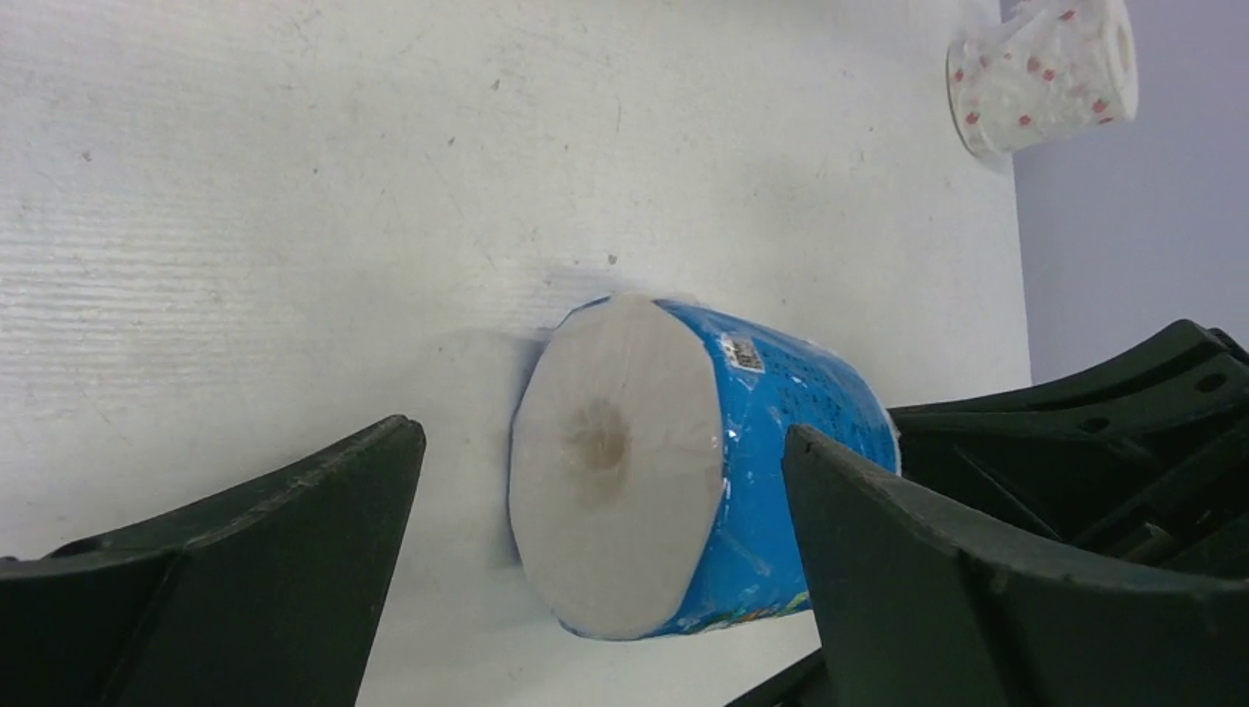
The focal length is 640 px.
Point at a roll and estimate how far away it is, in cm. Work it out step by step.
Position in the image: (669, 391)
Edge pixels: (644, 636), (745, 321)
Apparent size = √((745 - 644)² + (636 - 321)²) = 331 px
Physical size ≈ 9.8 cm
Depth = focal length · physical size / apparent size = 640 · 9.8 / 331 = 18.9 cm
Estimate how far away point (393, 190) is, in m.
0.221
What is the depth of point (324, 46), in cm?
20.8
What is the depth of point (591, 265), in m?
0.278
